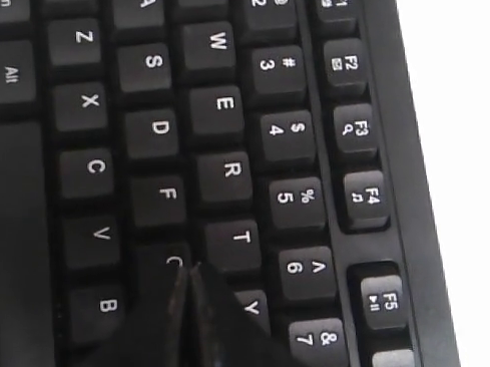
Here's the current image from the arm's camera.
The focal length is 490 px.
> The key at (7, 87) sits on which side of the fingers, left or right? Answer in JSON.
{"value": "left"}
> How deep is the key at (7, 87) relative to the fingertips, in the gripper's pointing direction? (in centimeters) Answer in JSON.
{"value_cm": 4}
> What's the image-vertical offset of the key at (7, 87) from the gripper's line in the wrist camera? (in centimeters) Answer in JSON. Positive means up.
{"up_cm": 5}
